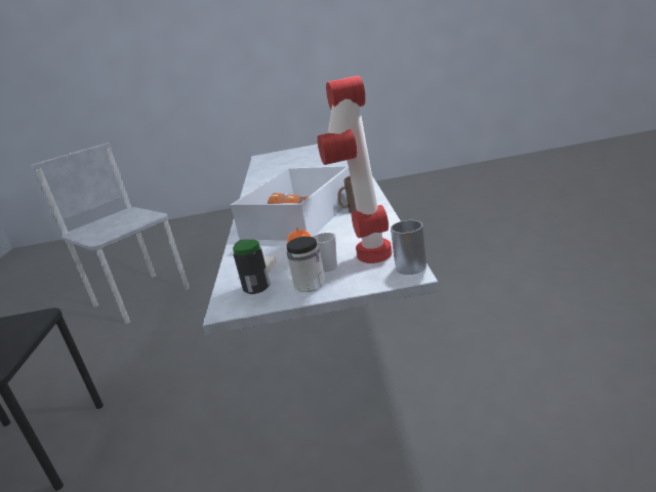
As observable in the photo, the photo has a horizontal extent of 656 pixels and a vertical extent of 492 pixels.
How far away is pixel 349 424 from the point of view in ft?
5.349

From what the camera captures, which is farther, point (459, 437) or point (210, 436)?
point (210, 436)

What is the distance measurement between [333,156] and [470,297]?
1.330 m

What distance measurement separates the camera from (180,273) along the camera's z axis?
2.734 m

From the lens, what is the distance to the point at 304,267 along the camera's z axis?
114.2 centimetres

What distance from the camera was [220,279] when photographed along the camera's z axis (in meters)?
1.325

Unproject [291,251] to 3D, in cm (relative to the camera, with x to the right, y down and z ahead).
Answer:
(-8.6, 1.3, 113.7)

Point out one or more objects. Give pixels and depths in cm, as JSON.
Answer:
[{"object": "cup", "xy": [327, 250], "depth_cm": 122.8}, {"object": "mug", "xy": [408, 247], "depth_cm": 114.1}, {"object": "jar", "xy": [305, 263], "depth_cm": 113.9}]

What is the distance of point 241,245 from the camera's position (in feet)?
3.908

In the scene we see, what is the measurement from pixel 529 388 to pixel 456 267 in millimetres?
933

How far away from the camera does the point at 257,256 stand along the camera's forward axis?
118.0 centimetres

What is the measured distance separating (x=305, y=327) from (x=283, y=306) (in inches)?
43.61

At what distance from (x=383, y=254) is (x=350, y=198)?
393mm

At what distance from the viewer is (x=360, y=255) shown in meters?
1.266

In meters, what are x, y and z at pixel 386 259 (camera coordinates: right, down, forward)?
(0.155, 0.036, 1.265)

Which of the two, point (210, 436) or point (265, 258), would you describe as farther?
point (210, 436)

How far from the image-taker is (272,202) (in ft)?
5.025
